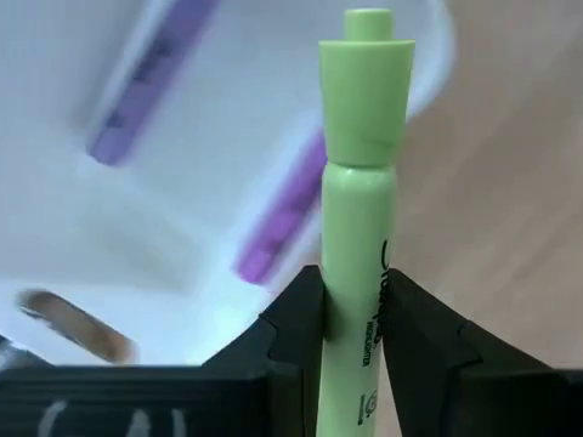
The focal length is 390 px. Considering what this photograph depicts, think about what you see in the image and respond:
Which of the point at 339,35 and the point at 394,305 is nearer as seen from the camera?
the point at 394,305

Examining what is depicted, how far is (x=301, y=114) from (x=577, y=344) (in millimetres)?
198

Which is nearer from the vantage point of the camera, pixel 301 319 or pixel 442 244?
pixel 301 319

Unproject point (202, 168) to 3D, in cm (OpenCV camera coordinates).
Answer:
(-4.7, -2.7, 21.5)

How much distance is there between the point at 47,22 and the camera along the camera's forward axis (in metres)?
0.157

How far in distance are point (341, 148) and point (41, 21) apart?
14.3cm

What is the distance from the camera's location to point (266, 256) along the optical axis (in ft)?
0.707

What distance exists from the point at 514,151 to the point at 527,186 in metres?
0.020

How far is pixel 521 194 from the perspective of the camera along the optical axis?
0.628 ft

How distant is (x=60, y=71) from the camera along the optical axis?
0.174 metres

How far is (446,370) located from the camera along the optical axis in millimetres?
59

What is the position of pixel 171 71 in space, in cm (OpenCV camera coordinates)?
(-5.9, -7.3, 20.1)

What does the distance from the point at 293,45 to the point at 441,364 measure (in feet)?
0.548

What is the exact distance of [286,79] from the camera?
194mm

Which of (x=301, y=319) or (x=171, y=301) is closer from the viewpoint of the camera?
(x=301, y=319)

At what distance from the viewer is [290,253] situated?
0.717 feet

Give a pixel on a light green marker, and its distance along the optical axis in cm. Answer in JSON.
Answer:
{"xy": [357, 182], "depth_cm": 7.8}

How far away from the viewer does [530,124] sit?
0.181 meters
